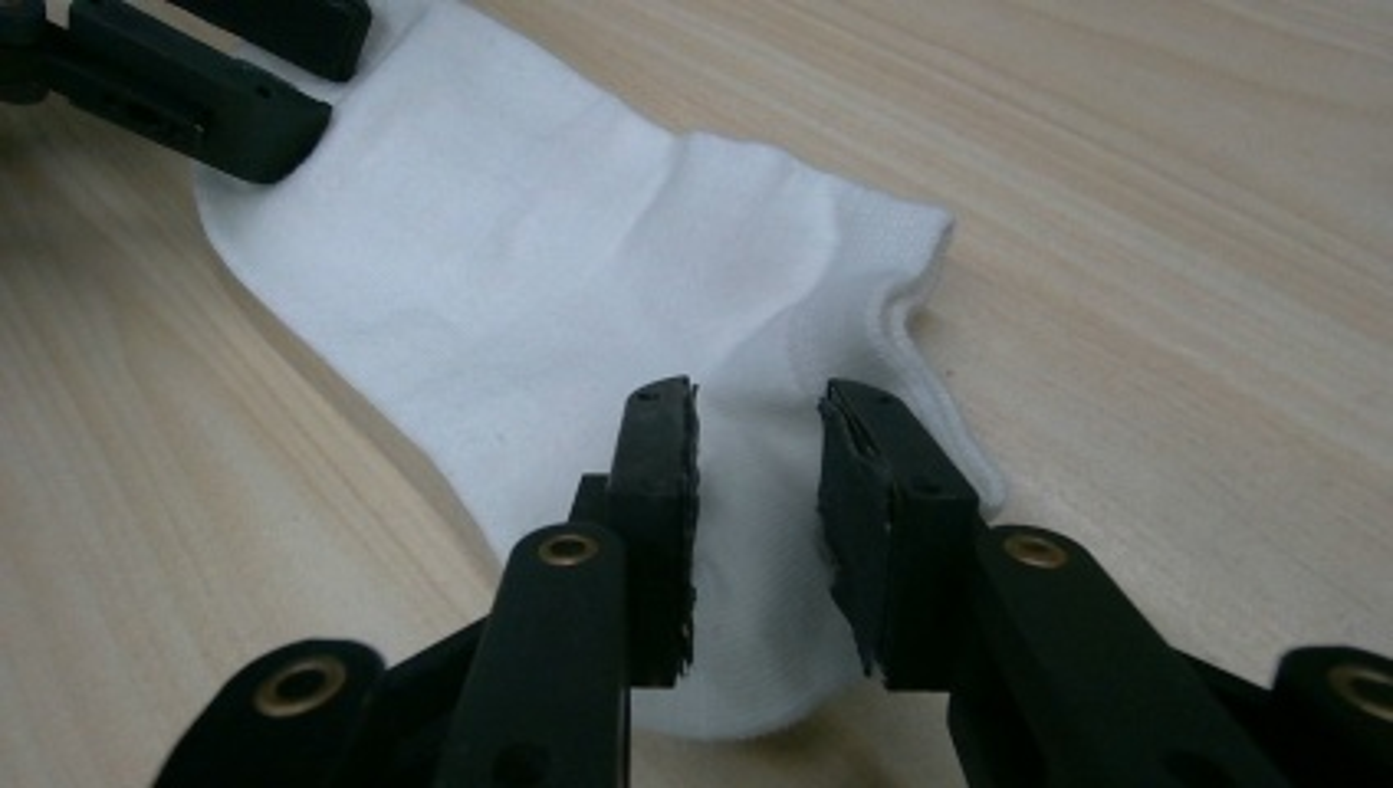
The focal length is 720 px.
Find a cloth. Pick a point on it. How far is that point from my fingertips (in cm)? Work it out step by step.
Where the fingertips would meet: at (751, 435), depth ≈ 11.2 cm
Cloth: at (520, 254), depth ≈ 13.4 cm
Ahead = object depth - fingertip depth = 13.4 - 11.2 = 2.2 cm
Right of the fingertips ≈ -4.1 cm
Down from the fingertips ≈ -3.3 cm
Total distance = √(ahead² + right² + down²) = √(2.2² + (-4.1)² + (-3.3)²) = 5.7 cm
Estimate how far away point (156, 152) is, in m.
0.178
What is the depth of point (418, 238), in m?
0.139
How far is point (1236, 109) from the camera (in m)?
0.139
